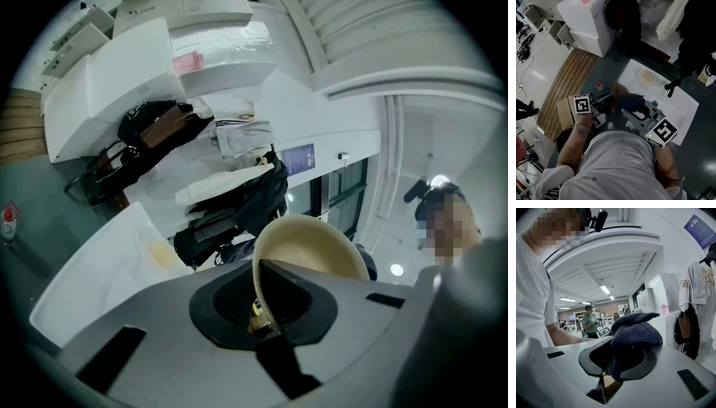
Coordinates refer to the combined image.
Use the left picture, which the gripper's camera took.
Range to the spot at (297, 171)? 1.287 metres
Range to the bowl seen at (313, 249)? 0.133 metres
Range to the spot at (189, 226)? 0.782 metres
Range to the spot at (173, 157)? 0.846 metres
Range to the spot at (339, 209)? 2.667 metres
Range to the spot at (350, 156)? 1.568 metres
